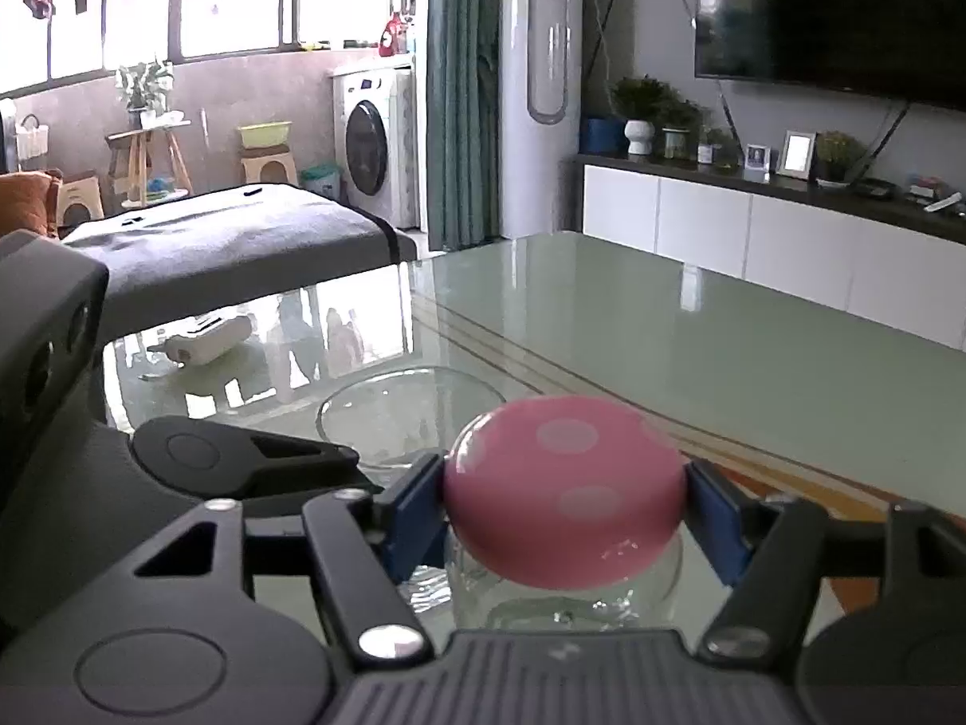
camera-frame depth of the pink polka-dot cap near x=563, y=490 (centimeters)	11.3
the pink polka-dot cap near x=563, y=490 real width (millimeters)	50
